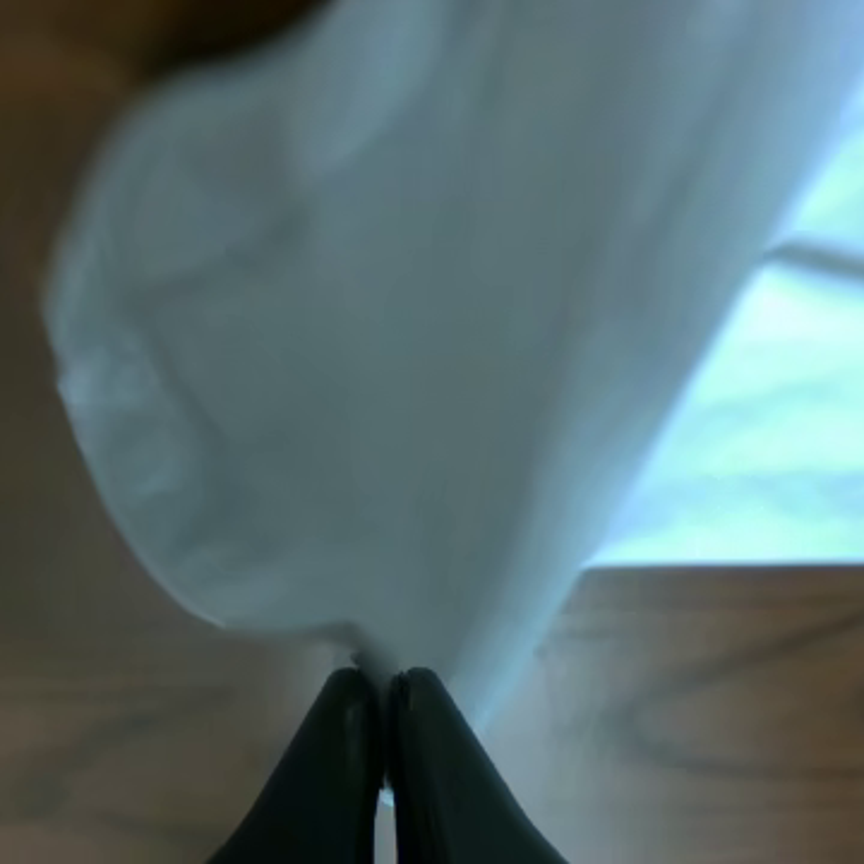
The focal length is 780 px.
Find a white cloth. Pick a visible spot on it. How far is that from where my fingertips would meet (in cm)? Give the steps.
Where the fingertips would meet: at (377, 708), depth: about 9.5 cm
White cloth: at (423, 219), depth: about 19.7 cm
Ahead = object depth - fingertip depth = 19.7 - 9.5 = 10.2 cm
Right of the fingertips: about 1.1 cm
Down from the fingertips: about -8.7 cm
Distance = sqrt(ahead^2 + right^2 + down^2) = sqrt(10.2^2 + 1.1^2 + (-8.7)^2) = 13.5 cm
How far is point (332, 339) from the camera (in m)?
0.207
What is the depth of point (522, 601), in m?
0.243
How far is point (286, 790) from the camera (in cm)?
6.3
